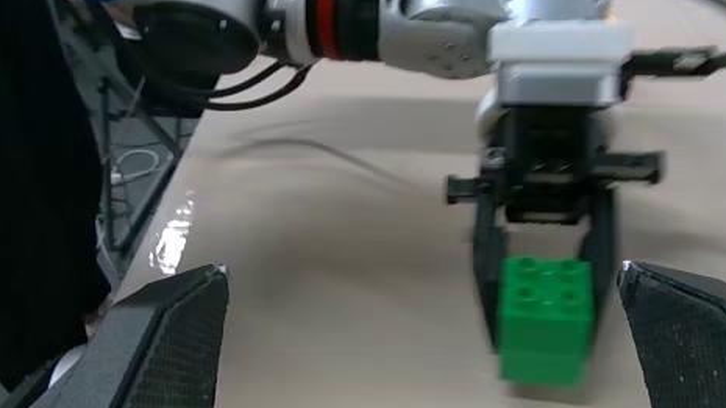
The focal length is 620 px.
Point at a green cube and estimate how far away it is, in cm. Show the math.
Location: (545, 305)
Endpoints: (541, 383), (550, 260)
Size in pixels = √((550 − 541)² + (383 − 260)²) = 123 px
Physical size ≈ 4.7 cm
Distance = focal length × physical size ÷ size in pixels = 620 × 4.7 ÷ 123 = 23.7 cm
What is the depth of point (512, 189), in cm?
27.1
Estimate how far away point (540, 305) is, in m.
0.226
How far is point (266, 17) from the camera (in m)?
0.324
